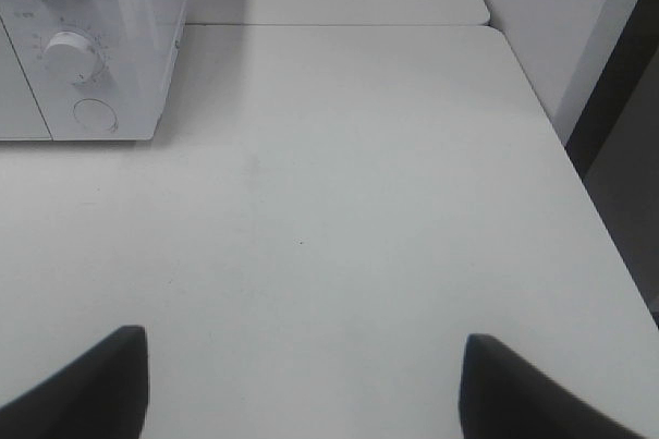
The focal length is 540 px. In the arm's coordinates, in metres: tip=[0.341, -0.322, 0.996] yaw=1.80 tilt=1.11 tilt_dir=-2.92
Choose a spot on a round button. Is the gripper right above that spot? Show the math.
Round button: pixel (94, 114)
Spot straight below the gripper: below the image
Error right in the image ~ -0.179 m
Error up in the image ~ 0.342 m
Image right, in the arm's axes = (cos(yaw), sin(yaw)) = (cos(1.80), sin(1.80)) = (-0.227, 0.974)
Image up, in the arm's axes = (-sin(yaw), cos(yaw)) = (-0.974, -0.227)
Move = error right * image right + error up * image up = -0.179 * (-0.227, 0.974) + 0.342 * (-0.974, -0.227) = (-0.292, -0.252) m
Goal = tip + move = (0.341, -0.322) + (-0.292, -0.252) = (0.049, -0.574) m
Length of the move = sqrt((-0.292)**2 + (-0.252)**2) = 0.386 m
Lined up (within 0.02 m)? 0.386 >= 0.02, so no
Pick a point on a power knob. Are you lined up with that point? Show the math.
Power knob: pixel (72, 56)
Spot straight below the gripper: below the image
Error right in the image ~ -0.175 m
Error up in the image ~ 0.326 m
Image right, in the arm's axes = (cos(yaw), sin(yaw)) = (cos(1.80), sin(1.80)) = (-0.227, 0.974)
Image up, in the arm's axes = (-sin(yaw), cos(yaw)) = (-0.974, -0.227)
Move = error right * image right + error up * image up = -0.175 * (-0.227, 0.974) + 0.326 * (-0.974, -0.227) = (-0.278, -0.244) m
Goal = tip + move = (0.341, -0.322) + (-0.278, -0.244) = (0.063, -0.566) m
Length of the move = sqrt((-0.278)**2 + (-0.244)**2) = 0.370 m
Lined up (within 0.02 m)? 0.370 >= 0.02, so no
